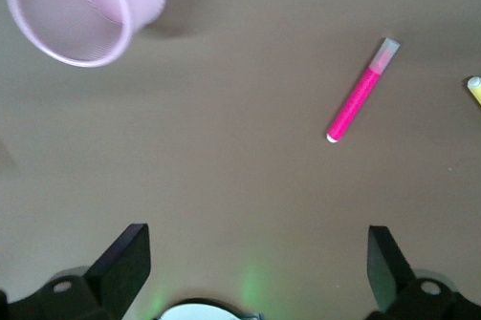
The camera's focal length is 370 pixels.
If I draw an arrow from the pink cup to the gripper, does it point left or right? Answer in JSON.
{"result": "right"}
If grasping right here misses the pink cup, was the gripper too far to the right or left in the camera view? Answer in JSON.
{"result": "right"}
